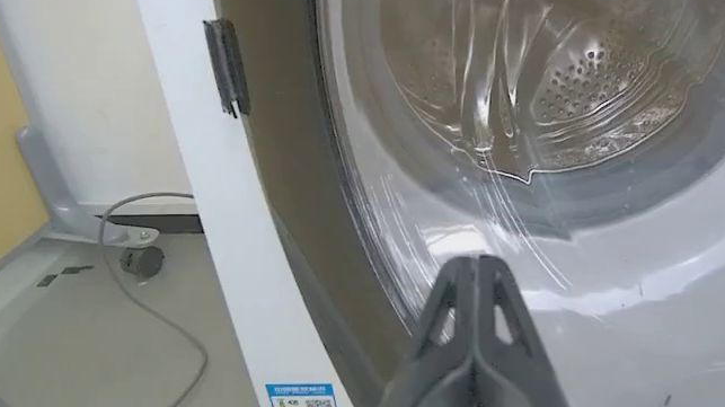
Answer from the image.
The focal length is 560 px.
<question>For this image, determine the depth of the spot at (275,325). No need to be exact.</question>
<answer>Roughly 55cm.</answer>
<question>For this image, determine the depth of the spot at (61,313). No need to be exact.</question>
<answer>Roughly 102cm.</answer>
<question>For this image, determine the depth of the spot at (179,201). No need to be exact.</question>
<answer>Roughly 113cm.</answer>
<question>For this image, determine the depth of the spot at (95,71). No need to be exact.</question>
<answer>Roughly 105cm.</answer>
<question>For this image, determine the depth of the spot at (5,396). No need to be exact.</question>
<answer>Roughly 87cm.</answer>
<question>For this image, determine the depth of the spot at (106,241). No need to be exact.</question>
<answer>Roughly 112cm.</answer>
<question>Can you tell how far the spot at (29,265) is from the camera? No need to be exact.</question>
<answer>Roughly 112cm.</answer>
